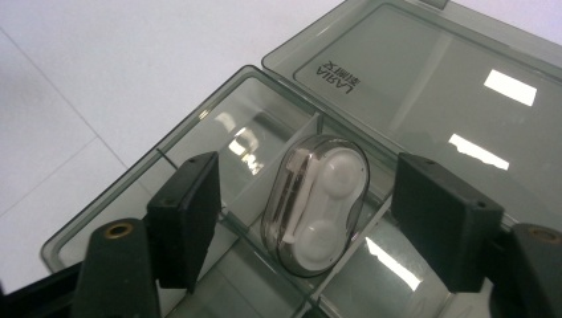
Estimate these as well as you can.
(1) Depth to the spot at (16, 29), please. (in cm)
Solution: 25 centimeters
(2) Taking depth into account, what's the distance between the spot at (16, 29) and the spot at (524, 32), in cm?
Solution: 40 centimeters
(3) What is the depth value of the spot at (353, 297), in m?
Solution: 0.14 meters
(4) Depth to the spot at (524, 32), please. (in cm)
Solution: 20 centimeters
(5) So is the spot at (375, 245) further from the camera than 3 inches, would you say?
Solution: yep
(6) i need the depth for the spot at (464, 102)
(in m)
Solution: 0.18 meters
